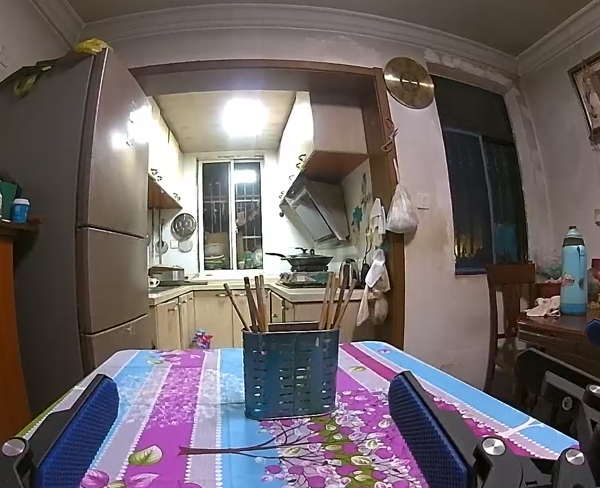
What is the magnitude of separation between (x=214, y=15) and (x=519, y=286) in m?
2.515

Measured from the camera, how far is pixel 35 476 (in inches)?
1.91

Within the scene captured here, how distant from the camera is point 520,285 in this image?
6.103 feet

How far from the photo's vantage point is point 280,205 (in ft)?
12.398

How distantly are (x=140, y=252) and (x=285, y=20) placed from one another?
1596 mm

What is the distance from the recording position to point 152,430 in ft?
1.300

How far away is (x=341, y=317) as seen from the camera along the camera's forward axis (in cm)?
52.4

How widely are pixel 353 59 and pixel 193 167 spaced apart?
2.545m

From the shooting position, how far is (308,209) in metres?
2.984

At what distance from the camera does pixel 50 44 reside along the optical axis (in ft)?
4.245

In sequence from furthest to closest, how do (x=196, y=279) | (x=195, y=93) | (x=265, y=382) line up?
(x=196, y=279)
(x=195, y=93)
(x=265, y=382)

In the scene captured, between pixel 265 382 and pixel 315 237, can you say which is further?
pixel 315 237

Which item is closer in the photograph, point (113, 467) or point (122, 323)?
point (113, 467)

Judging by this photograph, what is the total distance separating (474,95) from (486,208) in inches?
34.24

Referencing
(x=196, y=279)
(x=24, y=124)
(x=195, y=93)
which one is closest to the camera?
(x=24, y=124)

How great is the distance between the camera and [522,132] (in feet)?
6.950

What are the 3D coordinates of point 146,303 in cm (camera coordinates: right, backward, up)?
(-68.1, -138.5, -26.0)

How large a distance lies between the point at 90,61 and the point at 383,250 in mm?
1691

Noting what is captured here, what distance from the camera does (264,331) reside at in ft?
1.725

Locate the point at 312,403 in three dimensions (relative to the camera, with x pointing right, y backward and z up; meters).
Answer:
(0.025, -0.479, -0.242)

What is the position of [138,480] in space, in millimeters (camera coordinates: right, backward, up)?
(-170, -274, -259)

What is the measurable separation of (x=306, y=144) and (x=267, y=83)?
0.511 metres

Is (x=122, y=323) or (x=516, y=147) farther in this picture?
(x=516, y=147)
